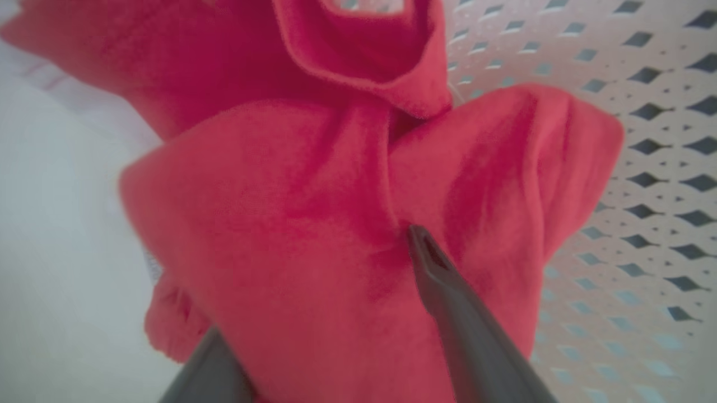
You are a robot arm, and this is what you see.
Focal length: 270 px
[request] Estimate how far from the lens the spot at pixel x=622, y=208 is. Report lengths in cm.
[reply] Somewhere near 9.7 cm.
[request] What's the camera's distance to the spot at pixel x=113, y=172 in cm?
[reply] The spot at pixel x=113, y=172 sits about 12.0 cm away.
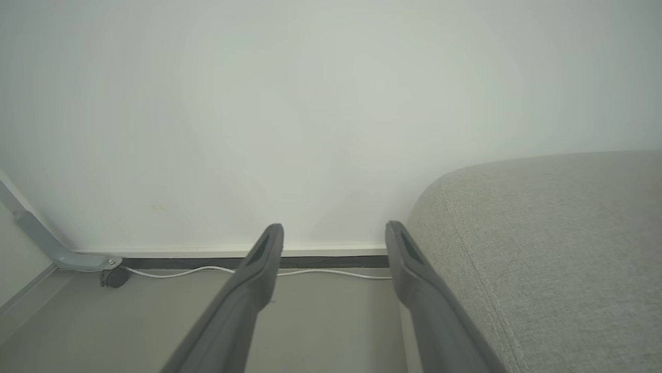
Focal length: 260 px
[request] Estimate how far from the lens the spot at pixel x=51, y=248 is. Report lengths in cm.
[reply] Somewhere near 68.9 cm.
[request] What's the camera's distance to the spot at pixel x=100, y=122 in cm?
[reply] The spot at pixel x=100, y=122 sits about 50.6 cm away.
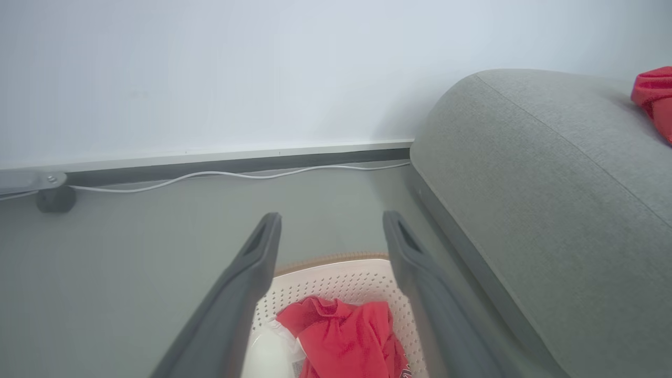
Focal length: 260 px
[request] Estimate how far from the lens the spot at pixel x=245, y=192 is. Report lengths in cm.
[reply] Somewhere near 62.5 cm.
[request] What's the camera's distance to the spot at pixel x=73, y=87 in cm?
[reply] The spot at pixel x=73, y=87 sits about 41.5 cm away.
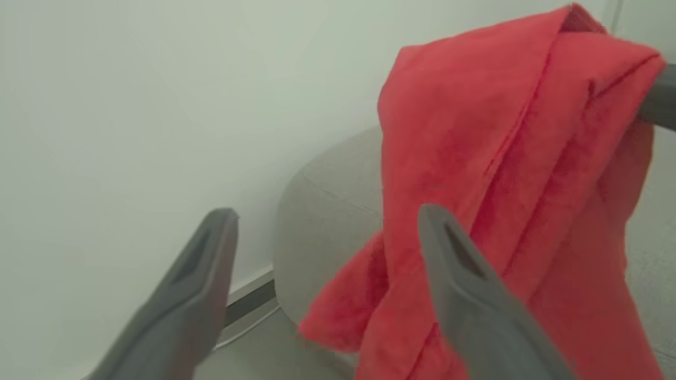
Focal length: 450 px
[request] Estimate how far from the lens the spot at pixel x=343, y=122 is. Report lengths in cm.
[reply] Somewhere near 86.2 cm.
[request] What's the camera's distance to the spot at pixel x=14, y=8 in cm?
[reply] The spot at pixel x=14, y=8 sits about 44.2 cm away.
